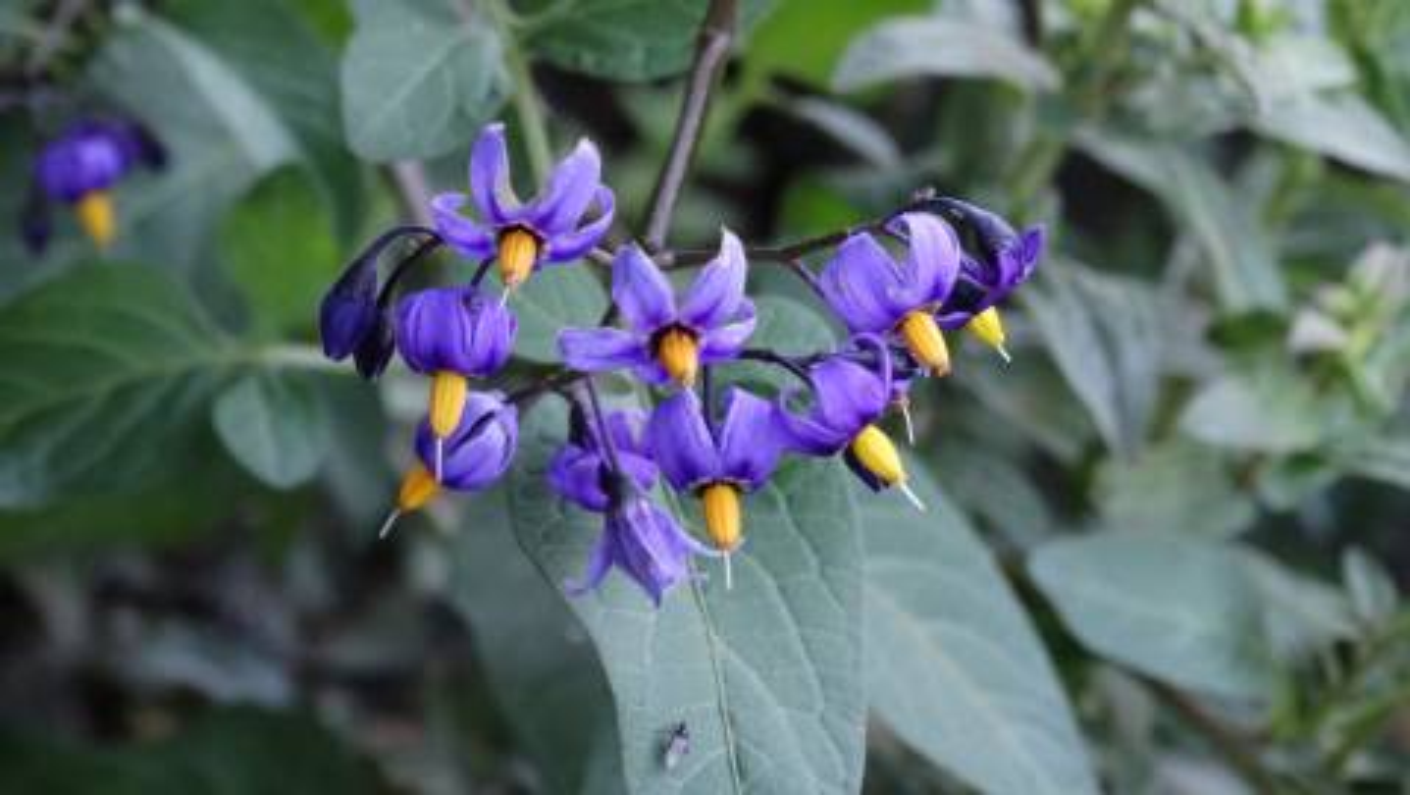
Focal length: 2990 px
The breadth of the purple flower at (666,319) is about 0.6 inches.
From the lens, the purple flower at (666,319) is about 8.9 inches away.
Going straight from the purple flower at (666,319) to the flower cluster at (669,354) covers 0.1 inches.
